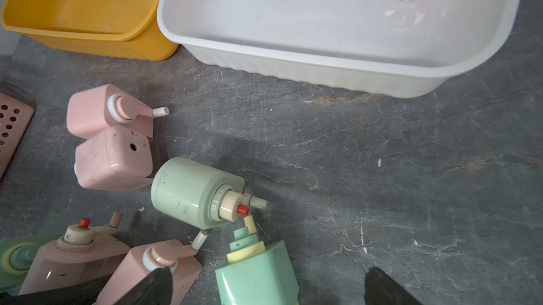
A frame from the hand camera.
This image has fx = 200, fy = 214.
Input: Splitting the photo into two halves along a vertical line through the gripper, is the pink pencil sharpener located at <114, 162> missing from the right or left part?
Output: right
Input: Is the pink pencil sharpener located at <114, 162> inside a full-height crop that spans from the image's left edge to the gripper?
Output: yes
